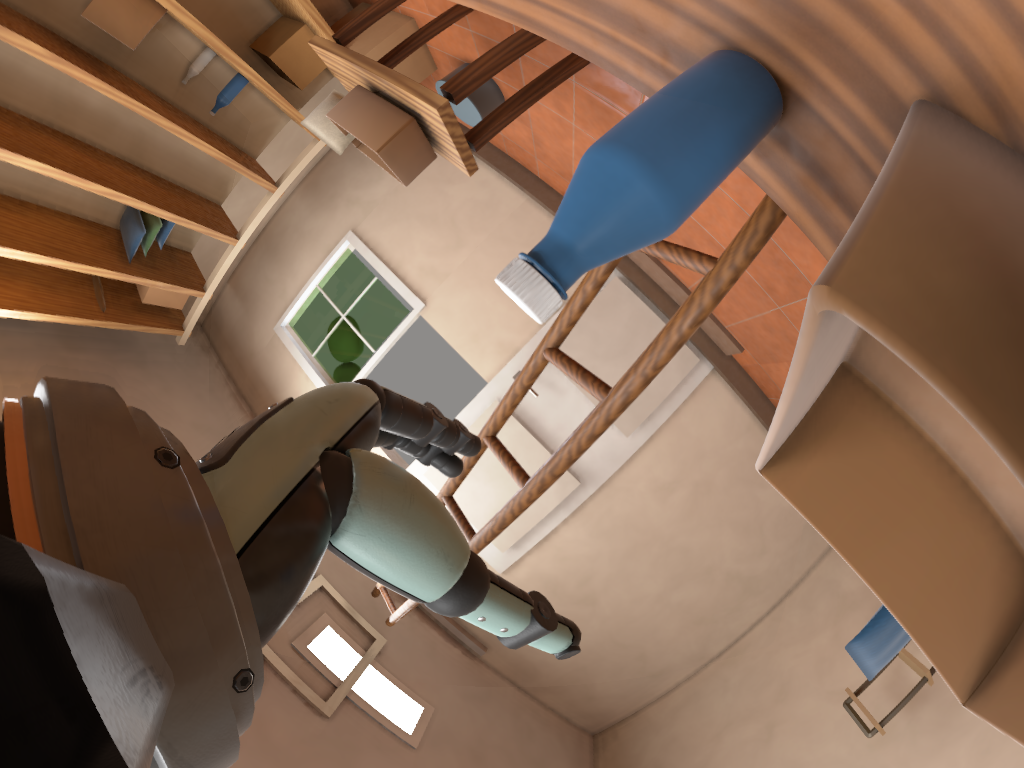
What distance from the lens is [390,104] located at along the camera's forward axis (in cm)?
84.0

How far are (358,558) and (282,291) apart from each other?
326.3 cm

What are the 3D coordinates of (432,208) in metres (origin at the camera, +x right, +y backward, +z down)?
(-0.560, -2.492, -1.237)

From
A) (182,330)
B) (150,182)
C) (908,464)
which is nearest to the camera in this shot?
(908,464)

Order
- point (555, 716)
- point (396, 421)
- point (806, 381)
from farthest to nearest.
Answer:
point (555, 716)
point (806, 381)
point (396, 421)

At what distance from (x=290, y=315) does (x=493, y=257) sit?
1.668m

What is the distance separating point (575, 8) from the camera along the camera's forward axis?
0.204 m

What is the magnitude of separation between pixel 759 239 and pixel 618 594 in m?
2.475

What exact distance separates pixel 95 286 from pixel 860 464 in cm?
312.6

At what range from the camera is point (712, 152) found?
15.5cm

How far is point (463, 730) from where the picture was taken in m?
1.728

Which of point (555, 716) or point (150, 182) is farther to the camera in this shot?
point (555, 716)

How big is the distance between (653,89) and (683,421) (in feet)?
7.564

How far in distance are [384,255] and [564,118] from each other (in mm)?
1604

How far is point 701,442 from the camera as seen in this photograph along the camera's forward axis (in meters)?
2.259

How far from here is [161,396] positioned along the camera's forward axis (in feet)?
6.241

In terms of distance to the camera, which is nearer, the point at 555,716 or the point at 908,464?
the point at 908,464

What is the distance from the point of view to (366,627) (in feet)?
6.441

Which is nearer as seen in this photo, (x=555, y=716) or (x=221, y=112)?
(x=221, y=112)

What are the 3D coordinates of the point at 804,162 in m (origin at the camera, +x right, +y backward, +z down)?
(0.203, -0.182, -0.154)

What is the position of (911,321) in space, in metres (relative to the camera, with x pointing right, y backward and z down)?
(0.111, -0.065, -0.017)

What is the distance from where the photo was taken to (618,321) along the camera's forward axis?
2272mm

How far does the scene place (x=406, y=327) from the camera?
251.7 centimetres
